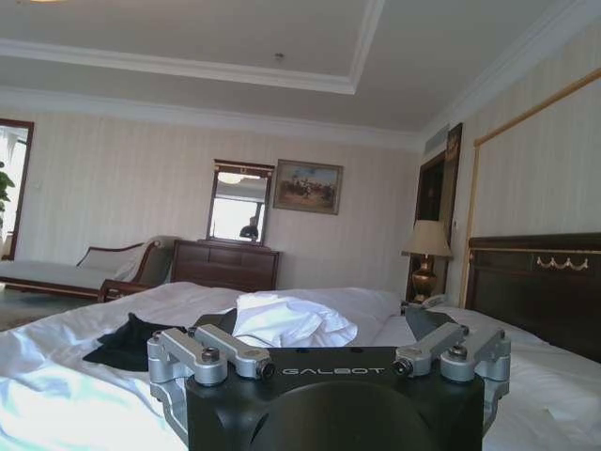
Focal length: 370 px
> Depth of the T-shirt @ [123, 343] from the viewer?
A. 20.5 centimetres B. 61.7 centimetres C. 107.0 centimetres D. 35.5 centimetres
C
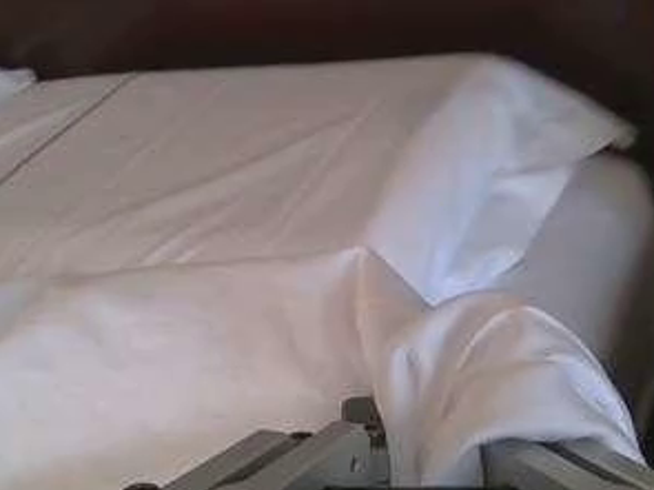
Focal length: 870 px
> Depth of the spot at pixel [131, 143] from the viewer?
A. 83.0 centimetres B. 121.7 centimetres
A
